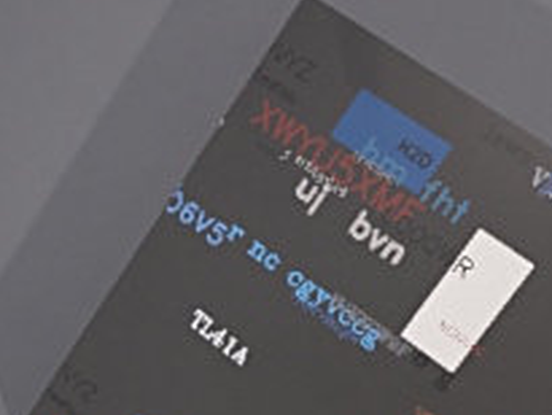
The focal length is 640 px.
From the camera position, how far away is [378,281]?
0.669 ft

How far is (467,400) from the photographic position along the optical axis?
193 mm

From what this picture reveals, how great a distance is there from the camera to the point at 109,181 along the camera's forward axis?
265mm

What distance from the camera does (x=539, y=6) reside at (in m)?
0.230

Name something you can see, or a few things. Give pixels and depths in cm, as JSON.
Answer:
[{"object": "book", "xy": [329, 373], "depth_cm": 20.5}]

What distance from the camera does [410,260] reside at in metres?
0.202
